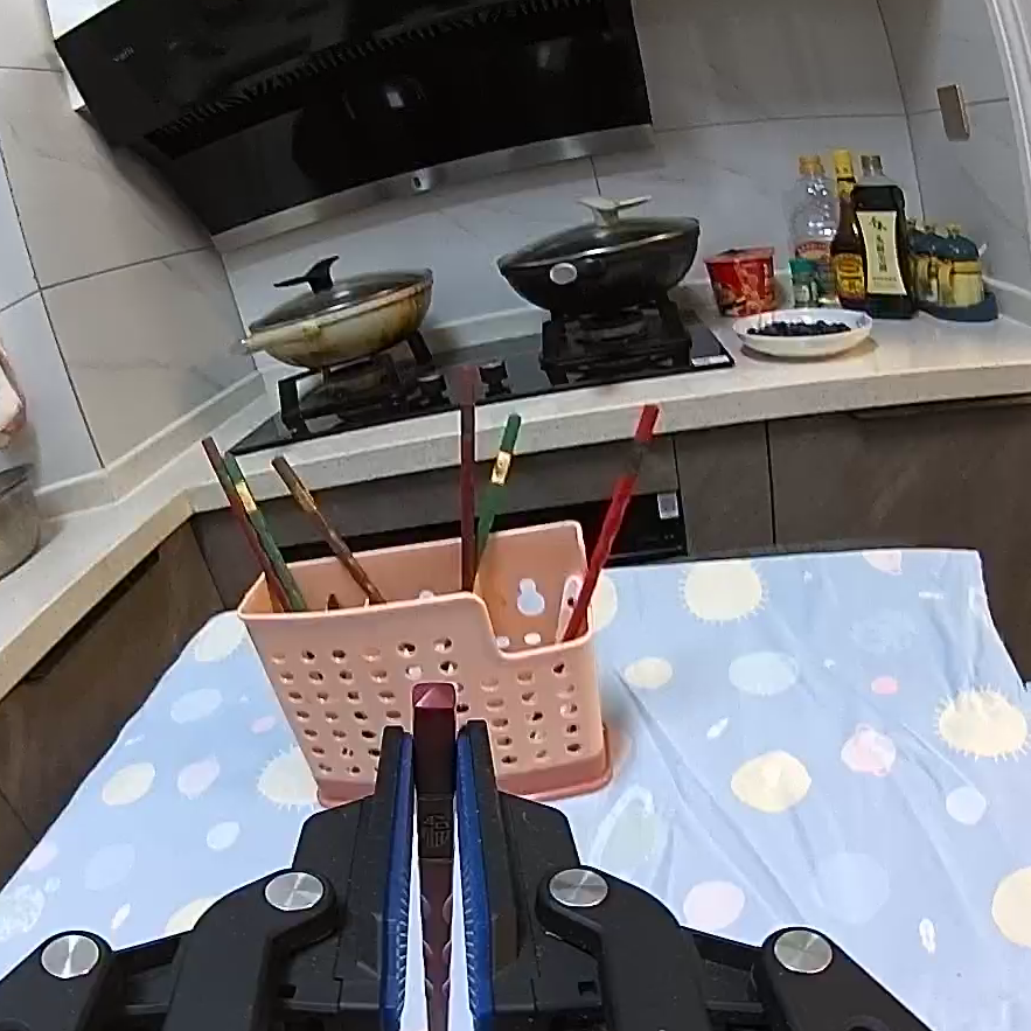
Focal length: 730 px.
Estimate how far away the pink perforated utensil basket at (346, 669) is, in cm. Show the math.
Actual size ≈ 17.9 cm
Edges: (279, 700), (594, 655)
Size in pixels = √((594 - 279)² + (700 - 655)²) = 318 px
Depth = focal length × actual size / size in pixels = 730 × 17.9 / 318 = 41.1 cm
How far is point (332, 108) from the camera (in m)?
1.080
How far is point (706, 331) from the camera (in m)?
1.039
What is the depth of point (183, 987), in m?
0.061
